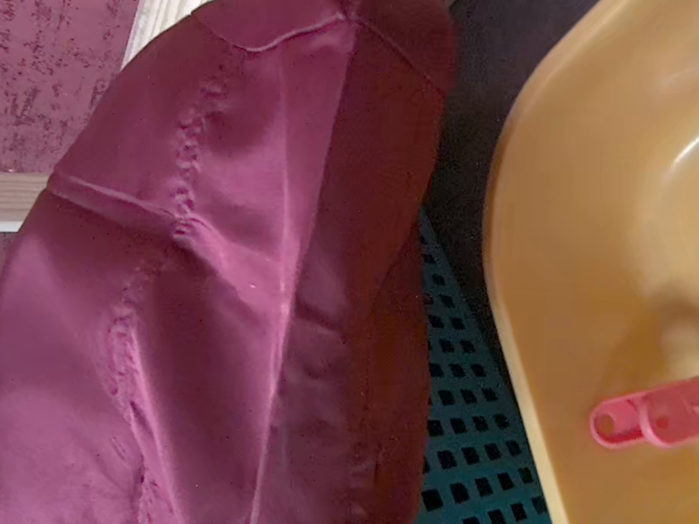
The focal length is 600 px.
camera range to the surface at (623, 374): 16.9 centimeters
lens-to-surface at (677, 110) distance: 16.2 centimeters
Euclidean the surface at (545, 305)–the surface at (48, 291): 17.9 centimeters
